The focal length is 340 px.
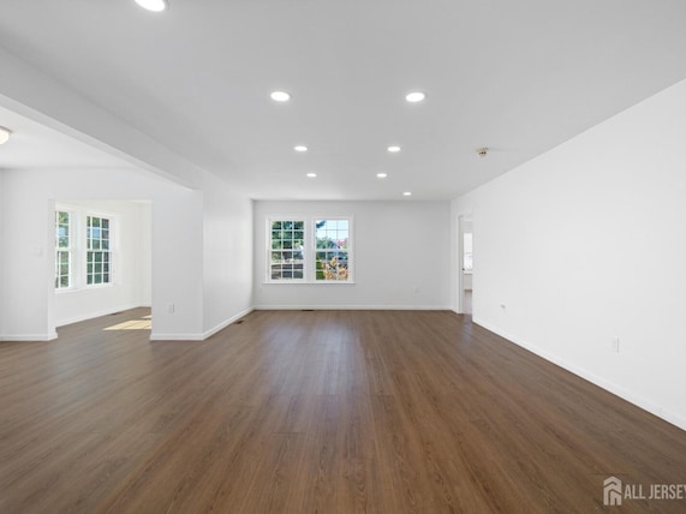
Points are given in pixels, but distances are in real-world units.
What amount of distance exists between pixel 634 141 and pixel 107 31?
389 cm

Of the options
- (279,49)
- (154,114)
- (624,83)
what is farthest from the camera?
(154,114)

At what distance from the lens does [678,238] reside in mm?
2474

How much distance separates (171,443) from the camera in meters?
2.30

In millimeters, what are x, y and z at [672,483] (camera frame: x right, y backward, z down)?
(1817, -1861, 1250)

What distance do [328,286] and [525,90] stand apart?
5975mm

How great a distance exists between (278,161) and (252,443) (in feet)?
11.0

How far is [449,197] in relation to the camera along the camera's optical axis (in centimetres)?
735

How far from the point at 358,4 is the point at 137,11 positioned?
112 centimetres

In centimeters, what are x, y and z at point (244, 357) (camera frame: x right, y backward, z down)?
(-123, -425, 125)

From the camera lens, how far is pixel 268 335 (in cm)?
534

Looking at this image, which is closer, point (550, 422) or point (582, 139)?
point (550, 422)

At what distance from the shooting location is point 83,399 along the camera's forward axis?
9.93 feet

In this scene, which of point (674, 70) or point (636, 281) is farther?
point (636, 281)

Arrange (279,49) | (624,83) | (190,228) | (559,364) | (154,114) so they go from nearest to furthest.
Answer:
(279,49) → (624,83) → (154,114) → (559,364) → (190,228)

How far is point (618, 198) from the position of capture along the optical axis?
302 centimetres

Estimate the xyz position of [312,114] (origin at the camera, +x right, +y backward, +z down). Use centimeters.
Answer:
(-26, -298, -125)

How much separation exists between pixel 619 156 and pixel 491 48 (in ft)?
6.17

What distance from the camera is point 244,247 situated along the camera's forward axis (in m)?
7.16

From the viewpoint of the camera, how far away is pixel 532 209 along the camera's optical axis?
4357mm

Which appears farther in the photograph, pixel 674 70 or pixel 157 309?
pixel 157 309

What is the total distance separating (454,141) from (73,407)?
14.3 feet

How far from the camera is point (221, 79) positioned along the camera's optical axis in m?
2.41
